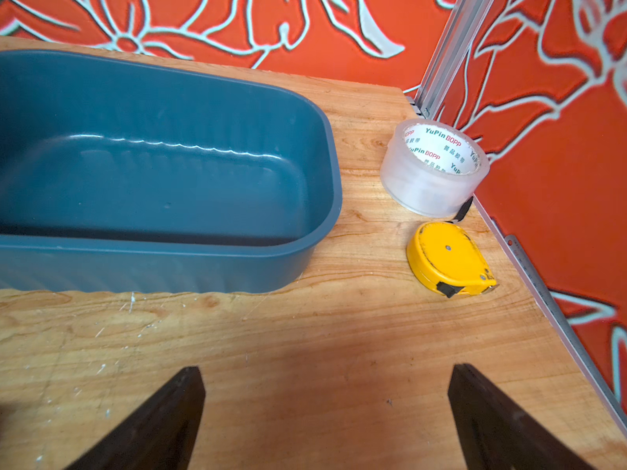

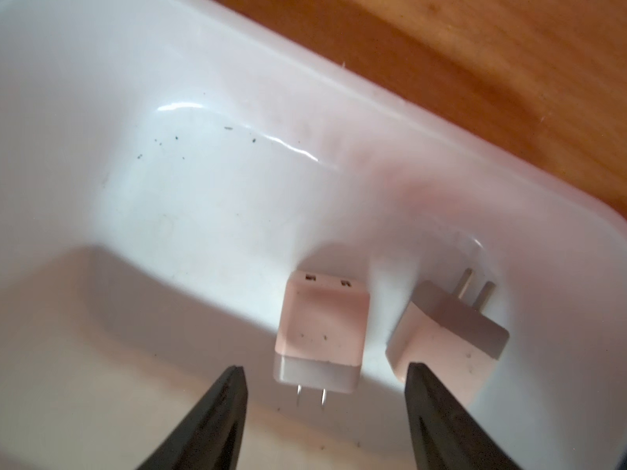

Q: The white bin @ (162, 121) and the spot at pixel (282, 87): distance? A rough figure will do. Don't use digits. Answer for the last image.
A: eighty-two millimetres
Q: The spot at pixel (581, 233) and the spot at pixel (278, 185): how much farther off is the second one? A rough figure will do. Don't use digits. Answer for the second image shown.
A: fifty-five millimetres
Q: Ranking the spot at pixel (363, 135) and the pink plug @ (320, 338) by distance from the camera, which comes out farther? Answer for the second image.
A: the pink plug @ (320, 338)
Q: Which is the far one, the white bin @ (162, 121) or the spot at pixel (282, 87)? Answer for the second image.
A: the white bin @ (162, 121)
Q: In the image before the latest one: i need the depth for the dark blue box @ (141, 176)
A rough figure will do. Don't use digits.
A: two hundred twenty-five millimetres
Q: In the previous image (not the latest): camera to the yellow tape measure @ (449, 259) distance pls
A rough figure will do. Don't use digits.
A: two hundred four millimetres
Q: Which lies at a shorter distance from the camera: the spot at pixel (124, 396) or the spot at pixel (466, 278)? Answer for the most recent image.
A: the spot at pixel (466, 278)
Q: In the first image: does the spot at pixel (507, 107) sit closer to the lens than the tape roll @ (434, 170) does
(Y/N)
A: N
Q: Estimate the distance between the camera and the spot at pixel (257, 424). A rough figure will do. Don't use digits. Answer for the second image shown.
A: one hundred fifty-four millimetres
